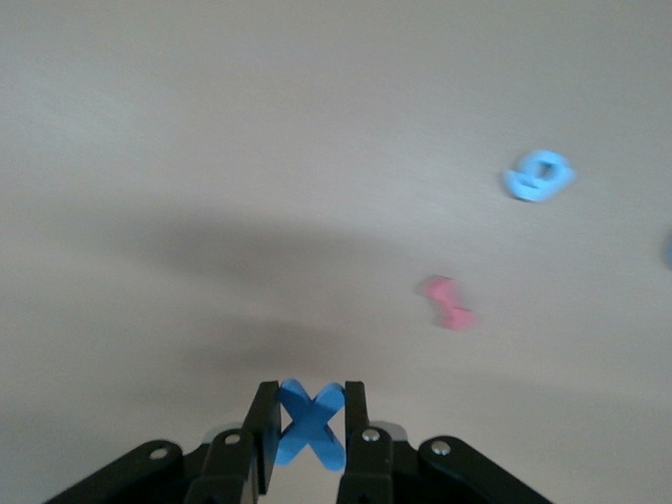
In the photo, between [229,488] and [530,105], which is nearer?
[229,488]

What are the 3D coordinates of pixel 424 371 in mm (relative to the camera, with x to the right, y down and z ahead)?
(54, 73, 254)

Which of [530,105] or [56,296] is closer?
[530,105]

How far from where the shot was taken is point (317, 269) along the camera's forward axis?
252 mm

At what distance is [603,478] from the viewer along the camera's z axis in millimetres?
253

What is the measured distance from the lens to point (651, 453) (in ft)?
0.82

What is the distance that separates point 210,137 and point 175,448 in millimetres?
189

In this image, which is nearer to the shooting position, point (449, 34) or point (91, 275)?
point (449, 34)

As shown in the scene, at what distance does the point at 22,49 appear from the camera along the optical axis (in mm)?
249

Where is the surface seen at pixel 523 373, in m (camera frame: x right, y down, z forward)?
(0.115, 0.074, 0.250)

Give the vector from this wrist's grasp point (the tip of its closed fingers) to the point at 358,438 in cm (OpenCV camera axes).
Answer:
(1.7, -0.7, -4.8)

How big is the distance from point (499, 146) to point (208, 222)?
0.18 m

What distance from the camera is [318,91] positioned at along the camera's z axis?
24.2 cm

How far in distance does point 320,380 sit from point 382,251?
91 mm

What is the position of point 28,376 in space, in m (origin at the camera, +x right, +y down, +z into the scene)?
(-0.206, 0.082, 0.268)

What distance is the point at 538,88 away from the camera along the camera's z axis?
23.6 cm

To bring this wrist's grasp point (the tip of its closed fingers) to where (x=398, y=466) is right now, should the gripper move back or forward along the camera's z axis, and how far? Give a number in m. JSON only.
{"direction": "back", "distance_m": 0.055}

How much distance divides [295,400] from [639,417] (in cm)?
23.0

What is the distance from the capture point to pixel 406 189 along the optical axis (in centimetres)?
24.5

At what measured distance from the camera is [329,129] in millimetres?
244

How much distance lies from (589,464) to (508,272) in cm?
13.3

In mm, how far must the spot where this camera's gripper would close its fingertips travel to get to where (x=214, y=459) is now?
62

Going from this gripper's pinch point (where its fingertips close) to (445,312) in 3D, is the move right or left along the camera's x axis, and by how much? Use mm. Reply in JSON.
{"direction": "right", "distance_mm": 77}

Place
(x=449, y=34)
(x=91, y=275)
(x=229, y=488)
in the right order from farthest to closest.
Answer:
(x=91, y=275) → (x=449, y=34) → (x=229, y=488)

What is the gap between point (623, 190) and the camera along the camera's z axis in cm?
23.9

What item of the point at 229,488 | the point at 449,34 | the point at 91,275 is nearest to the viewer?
the point at 229,488

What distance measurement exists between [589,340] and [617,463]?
0.08 meters
